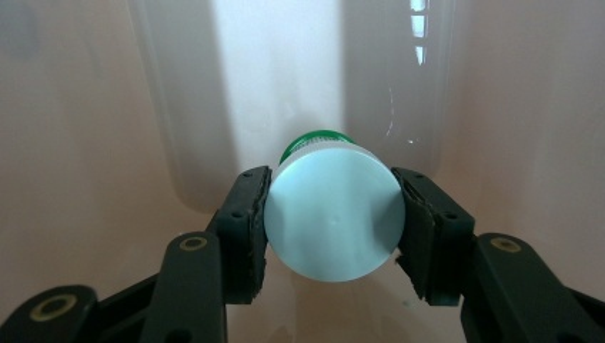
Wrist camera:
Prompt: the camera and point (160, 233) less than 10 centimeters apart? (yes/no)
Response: No.

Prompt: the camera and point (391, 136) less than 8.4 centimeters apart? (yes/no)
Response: No.

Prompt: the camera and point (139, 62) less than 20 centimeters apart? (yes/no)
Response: Yes.

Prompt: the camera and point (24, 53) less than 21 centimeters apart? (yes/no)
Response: Yes.

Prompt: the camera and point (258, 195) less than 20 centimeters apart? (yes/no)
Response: Yes.

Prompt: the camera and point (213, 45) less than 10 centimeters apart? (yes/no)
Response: No.

